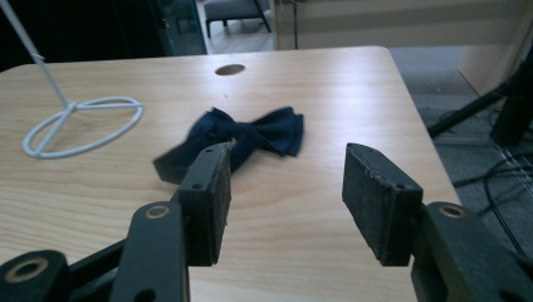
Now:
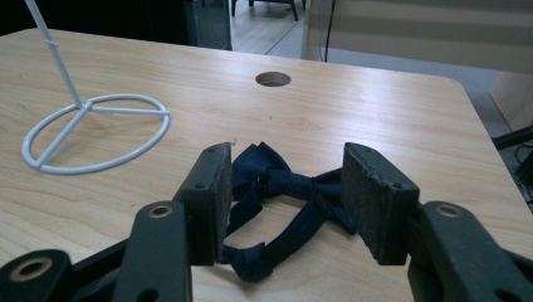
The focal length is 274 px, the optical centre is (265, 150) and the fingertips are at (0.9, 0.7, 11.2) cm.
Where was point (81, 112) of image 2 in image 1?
[68, 110]
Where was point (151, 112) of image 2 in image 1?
[126, 105]
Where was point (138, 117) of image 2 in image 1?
[116, 112]
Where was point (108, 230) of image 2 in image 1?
[98, 184]
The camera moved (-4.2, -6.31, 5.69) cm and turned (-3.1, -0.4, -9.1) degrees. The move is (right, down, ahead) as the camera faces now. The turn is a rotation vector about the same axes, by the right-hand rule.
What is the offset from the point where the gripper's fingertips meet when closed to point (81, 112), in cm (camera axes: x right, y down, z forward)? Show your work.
In image 1: (68, 110)
Lens distortion: small
Without the rotation = (68, 110) rotated by (3.1, 0.4, 9.1) degrees = (78, 64)
Shift in y = 64 - 112 = -48 px
Pixels from centre = 64 - 150 = -86 px
Depth = (focal length × move down - pixels from centre × move ahead) / shift = (274 × (-6.31) - (-86) × 5.69) / (-48) = (-1728.94 - (-489.34)) / (-48) = -1239.6 / (-48) = 25.8 cm
Right of the camera ≈ -17.6 cm
Down from the camera ≈ -3.6 cm
From the fingertips = (right, down, depth) - fingertips = (-17.6, -3.6, 25.8) - (0.9, 0.7, 11.2) = (-18.5, -4.3, 14.6) cm
Is that point where the fingertips would close? no
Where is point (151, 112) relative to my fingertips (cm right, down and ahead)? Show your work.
In image 1: (126, 105)
Lens distortion: small
Without the rotation = (126, 105) rotated by (3.1, 0.4, 9.1) degrees = (137, 68)
Shift in y = 68 - 112 = -44 px
Pixels from centre = 68 - 150 = -82 px
Depth = (focal length × move down - pixels from centre × move ahead) / shift = (274 × (-6.31) - (-82) × 5.69) / (-44) = (-1728.94 - (-466.58)) / (-44) = -1262.36 / (-44) = 28.7 cm
Right of the camera = (x - centre x) × depth / focal length = (151 - 265) × 28.7 / 274 = -11.9 cm
Down from the camera = (y - centre y) × depth / focal length = (112 - 150) × 28.7 / 274 = -4.0 cm
From the fingertips = (right, down, depth) - fingertips = (-11.9, -4.0, 28.7) - (0.9, 0.7, 11.2) = (-12.8, -4.7, 17.5) cm
Is that point where the fingertips would close? no
